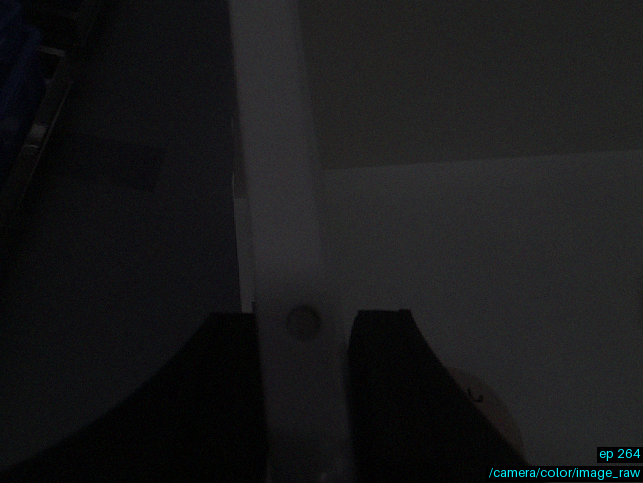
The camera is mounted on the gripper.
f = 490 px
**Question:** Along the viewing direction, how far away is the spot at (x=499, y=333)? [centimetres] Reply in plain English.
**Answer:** Relative to the camera, the spot at (x=499, y=333) sits at a depth of 32.3 centimeters.

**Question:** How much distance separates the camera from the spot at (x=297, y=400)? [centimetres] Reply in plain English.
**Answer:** Looking through the camera, the spot at (x=297, y=400) is about 8.0 centimeters away.

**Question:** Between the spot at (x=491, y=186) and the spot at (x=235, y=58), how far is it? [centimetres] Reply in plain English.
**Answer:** Between the spot at (x=235, y=58) and the spot at (x=491, y=186), the distance is 30.6 centimeters.

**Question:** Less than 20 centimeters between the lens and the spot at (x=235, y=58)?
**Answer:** Yes

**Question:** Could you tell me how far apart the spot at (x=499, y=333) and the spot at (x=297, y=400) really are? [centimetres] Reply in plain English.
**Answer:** As the crow flies, the spot at (x=499, y=333) to the spot at (x=297, y=400) is 27.7 centimeters.

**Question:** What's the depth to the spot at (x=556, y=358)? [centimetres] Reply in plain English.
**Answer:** Relative to the camera, the spot at (x=556, y=358) sits at a depth of 32.6 centimeters.

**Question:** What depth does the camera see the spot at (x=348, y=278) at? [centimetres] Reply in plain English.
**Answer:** The distance between the lens and the spot at (x=348, y=278) is 33.3 centimeters.

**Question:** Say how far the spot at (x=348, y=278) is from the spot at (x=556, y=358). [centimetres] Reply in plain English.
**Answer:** Measured in 3D, the distance from the spot at (x=348, y=278) to the spot at (x=556, y=358) is 14.4 centimeters.

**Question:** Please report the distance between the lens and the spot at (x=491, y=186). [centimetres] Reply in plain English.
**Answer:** From the lens, the spot at (x=491, y=186) is about 37.1 centimeters away.

